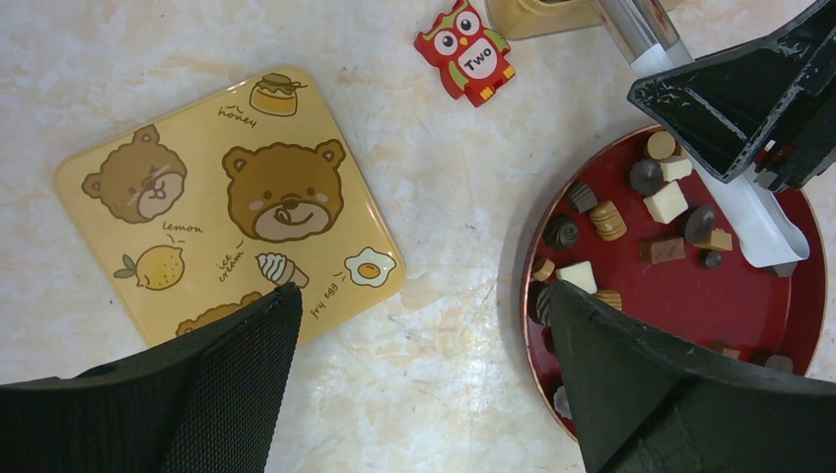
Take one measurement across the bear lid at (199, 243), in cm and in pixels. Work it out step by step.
Real size ≈ 18.1 cm
Edges: (113, 287), (356, 165)
Apparent size = √((356 − 113)² + (287 − 165)²) = 272 px
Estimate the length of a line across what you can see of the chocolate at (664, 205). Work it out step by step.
Real size ≈ 3.2 cm
Edges: (651, 213), (683, 195)
Apparent size = √((683 − 651)² + (213 − 195)²) = 37 px
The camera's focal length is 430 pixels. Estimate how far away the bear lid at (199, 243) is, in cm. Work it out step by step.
Distance from the camera = focal length × real size / apparent size = 430 × 18.1 / 272 = 28.6 cm
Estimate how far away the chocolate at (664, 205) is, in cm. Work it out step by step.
Distance from the camera = focal length × real size / apparent size = 430 × 3.2 / 37 = 37.2 cm
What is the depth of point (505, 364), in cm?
35.5
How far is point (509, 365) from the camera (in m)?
0.356
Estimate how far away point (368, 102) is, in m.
0.320
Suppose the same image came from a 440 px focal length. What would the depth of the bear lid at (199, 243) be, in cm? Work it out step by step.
Distance from the camera = focal length × real size / apparent size = 440 × 18.1 / 272 = 29.3 cm
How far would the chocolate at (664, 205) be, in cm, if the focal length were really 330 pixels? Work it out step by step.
Distance from the camera = focal length × real size / apparent size = 330 × 3.2 / 37 = 28.5 cm
